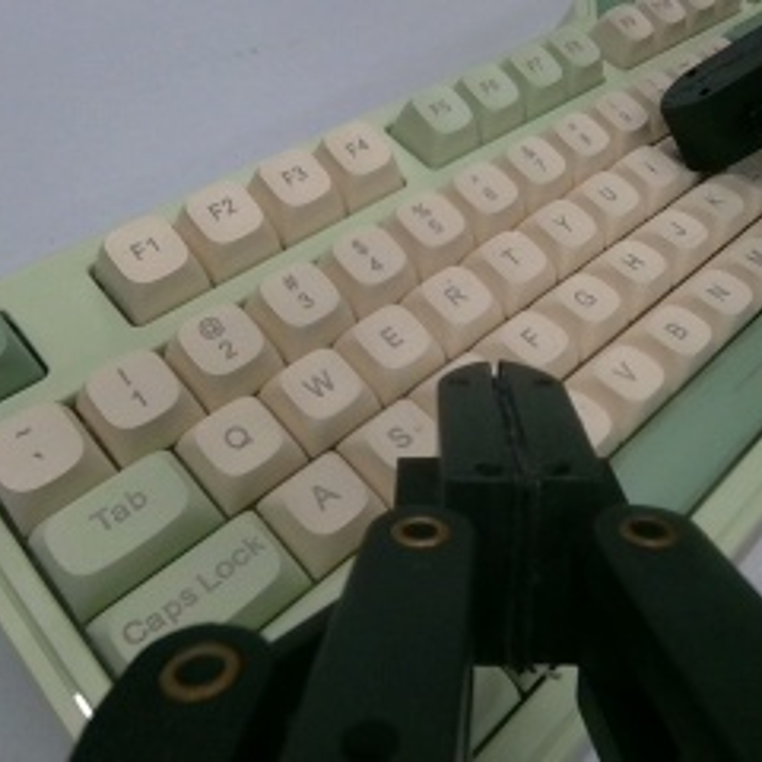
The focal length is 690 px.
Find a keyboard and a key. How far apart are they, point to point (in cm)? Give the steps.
Keyboard: at (147, 414), depth ≈ 12.4 cm
Key: at (322, 509), depth ≈ 12.1 cm
Offset across the image ≈ 3.6 cm
Depth offset = 12.4 - 12.1 = 0.3 cm
Straight-line distance = √(offset across the image² + depth offset²) = √(3.6² + 0.3²) = 3.6 cm
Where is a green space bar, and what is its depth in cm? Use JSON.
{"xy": [671, 461], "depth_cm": 13.7}
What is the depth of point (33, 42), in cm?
24.6
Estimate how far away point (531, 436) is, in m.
0.079
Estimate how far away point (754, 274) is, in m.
0.169
